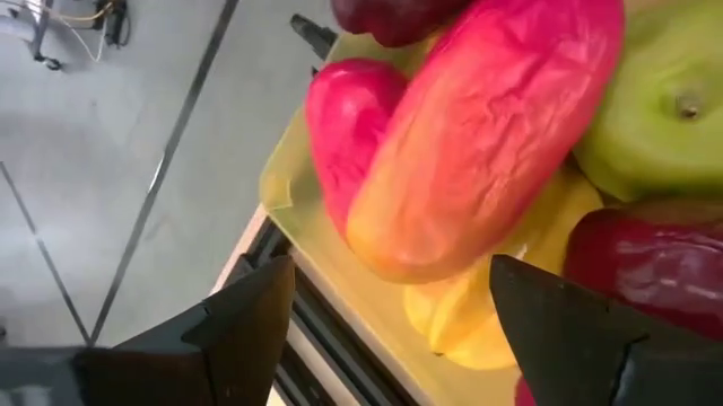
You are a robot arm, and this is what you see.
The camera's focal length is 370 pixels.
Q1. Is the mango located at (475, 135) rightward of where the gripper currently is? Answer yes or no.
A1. Yes.

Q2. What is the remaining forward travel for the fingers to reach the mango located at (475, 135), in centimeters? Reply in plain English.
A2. The remaining forward travel before the fingers are even with the mango located at (475, 135) is 1.2 centimeters.

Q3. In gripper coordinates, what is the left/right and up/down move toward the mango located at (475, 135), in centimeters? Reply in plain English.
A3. To center the mango located at (475, 135) on the tool axis, the gripper moves 2.3 centimeters right and 3.8 centimeters up.

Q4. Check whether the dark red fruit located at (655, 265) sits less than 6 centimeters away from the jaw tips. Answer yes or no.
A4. No.

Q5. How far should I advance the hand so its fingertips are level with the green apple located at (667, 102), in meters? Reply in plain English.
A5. The approach-axis offset between the TCP and the green apple located at (667, 102) is 0.019 meters.

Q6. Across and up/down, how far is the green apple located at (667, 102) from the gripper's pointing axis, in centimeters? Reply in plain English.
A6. In the end effector's frame, pointing the fingers straight at the green apple located at (667, 102) calls for a shift of 8.2 centimeters right and 4.8 centimeters up.

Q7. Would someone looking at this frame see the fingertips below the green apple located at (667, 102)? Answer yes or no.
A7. Yes.

